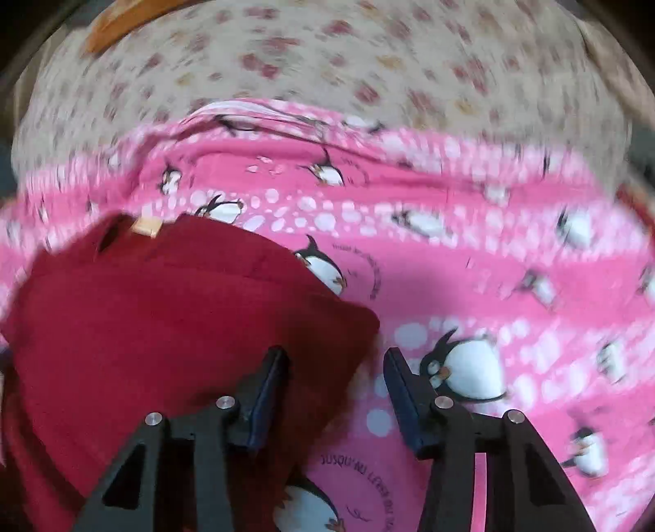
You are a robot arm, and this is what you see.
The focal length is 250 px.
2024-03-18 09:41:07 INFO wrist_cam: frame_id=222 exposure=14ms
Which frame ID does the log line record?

Frame ID 222

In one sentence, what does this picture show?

Black gripper fingers reach over a dark red cloth item lying on a pink penguin-print fabric, with a pale floral fabric behind it.

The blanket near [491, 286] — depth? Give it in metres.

The camera is separated from the blanket near [491, 286] by 0.159 m.

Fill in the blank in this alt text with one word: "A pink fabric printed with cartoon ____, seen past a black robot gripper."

penguins

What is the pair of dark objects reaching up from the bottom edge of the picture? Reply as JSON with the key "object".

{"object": "robot gripper fingers"}

